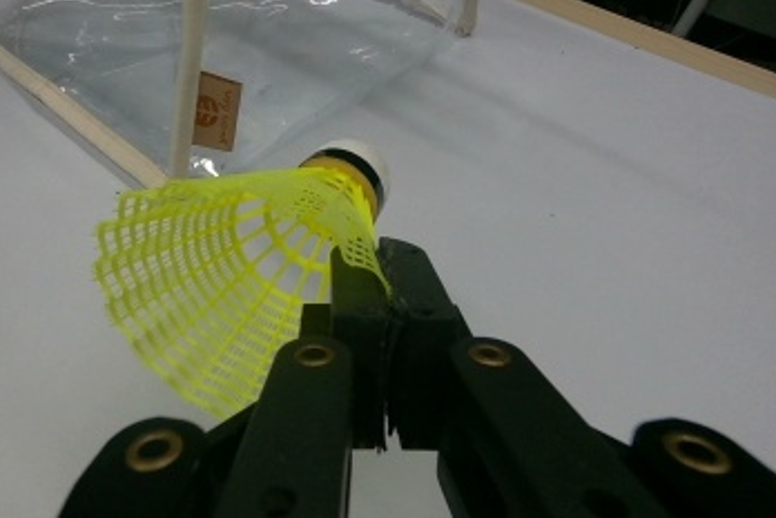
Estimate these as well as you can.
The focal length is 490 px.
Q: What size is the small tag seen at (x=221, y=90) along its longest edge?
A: 2.9 centimeters
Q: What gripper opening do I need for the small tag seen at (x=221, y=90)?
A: 1.7 centimeters
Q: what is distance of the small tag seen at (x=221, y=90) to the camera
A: 19.6 centimeters
